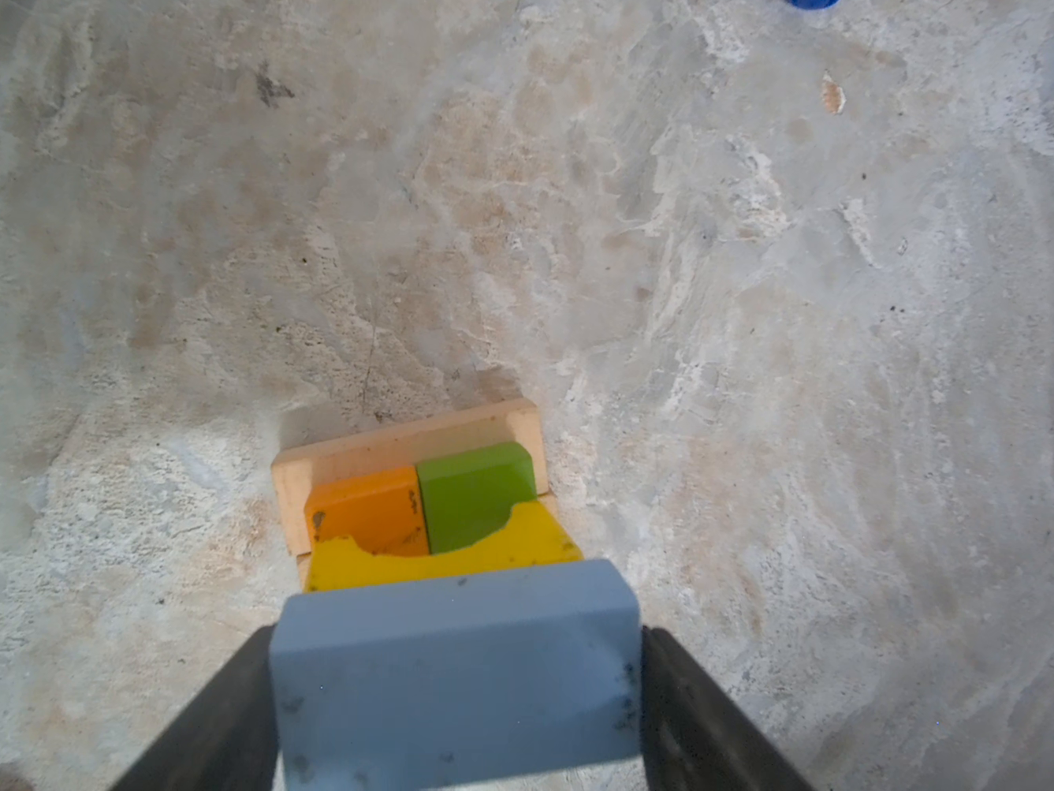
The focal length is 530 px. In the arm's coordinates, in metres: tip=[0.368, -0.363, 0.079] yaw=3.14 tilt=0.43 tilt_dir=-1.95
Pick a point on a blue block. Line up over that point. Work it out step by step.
Blue block: pixel (456, 671)
Where the gripper would land: (451, 655)
Gap right in the picture ≈ 0.000 m
Gap up in the picture ≈ 0.000 m
Picture right, in the arm's axes = (cos(yaw), sin(yaw)) = (cos(3.14), sin(3.14)) = (-1.000, 0.002)
Picture up, in the arm's axes = (-sin(yaw), cos(yaw)) = (-0.002, -1.000)
Move = gap right × picture right + gap up × picture up = 0.000 × (-1.000, 0.002) + 0.000 × (-0.002, -1.000) = (0.000, 0.000) m
Goal = tip + move = (0.368, -0.363) + (0.000, 0.000) = (0.368, -0.363) m
Length of the move = √(0.000² + 0.000²) = 0.000 m
Lined up before moving (within 0.02 m)? 0.000 < 0.02, so yes
